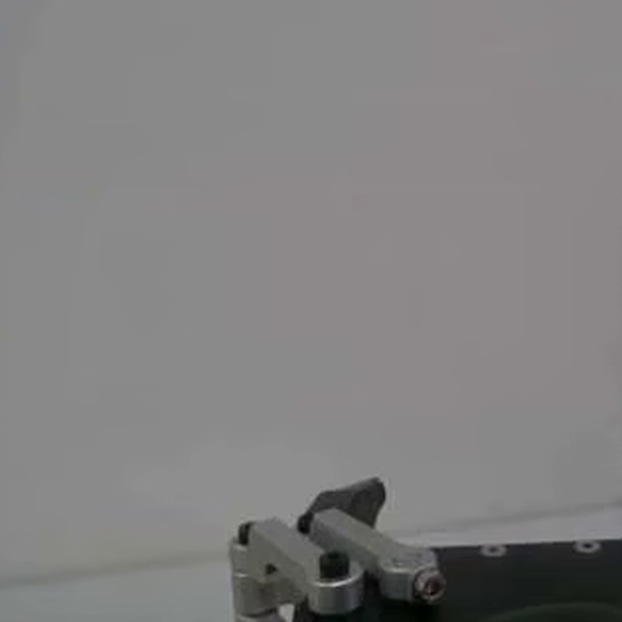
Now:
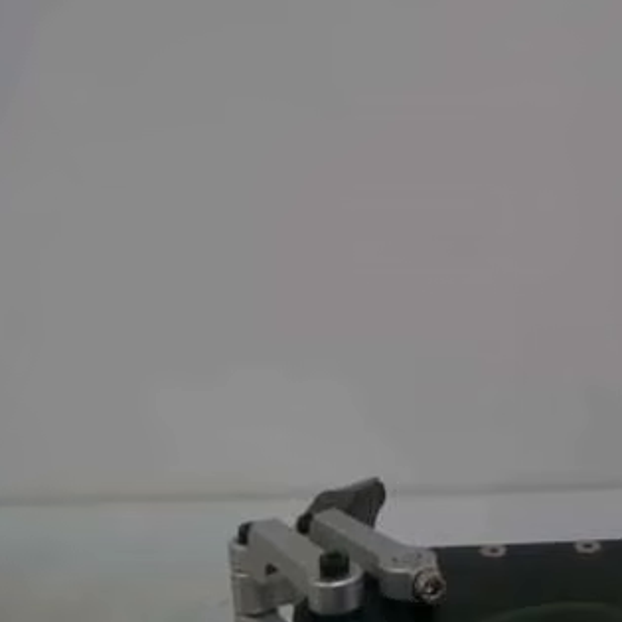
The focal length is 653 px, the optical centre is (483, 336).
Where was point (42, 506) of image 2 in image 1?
[7, 586]
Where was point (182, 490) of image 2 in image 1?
[153, 555]
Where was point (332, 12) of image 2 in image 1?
[268, 75]
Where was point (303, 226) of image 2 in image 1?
[255, 282]
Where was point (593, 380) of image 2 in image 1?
[552, 406]
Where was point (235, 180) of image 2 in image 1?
[185, 243]
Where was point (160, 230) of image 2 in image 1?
[112, 297]
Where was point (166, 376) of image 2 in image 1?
[128, 441]
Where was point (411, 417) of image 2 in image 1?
[378, 459]
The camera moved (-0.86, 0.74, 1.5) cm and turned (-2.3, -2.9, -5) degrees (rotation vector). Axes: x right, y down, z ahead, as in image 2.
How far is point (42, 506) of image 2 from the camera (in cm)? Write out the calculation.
In image 1: (7, 586)
Lens distortion: too large to triangulate
Estimated depth ≈ 58.6 cm
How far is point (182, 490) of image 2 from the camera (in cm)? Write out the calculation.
In image 1: (153, 555)
Lens distortion: small
Corrected for the turn = (153, 555) rotated by (2.3, 2.9, 5) degrees = (181, 494)
Shift in y = 494 - 490 = 4 px, too small to triangulate
Estimated depth ≈ 59.1 cm
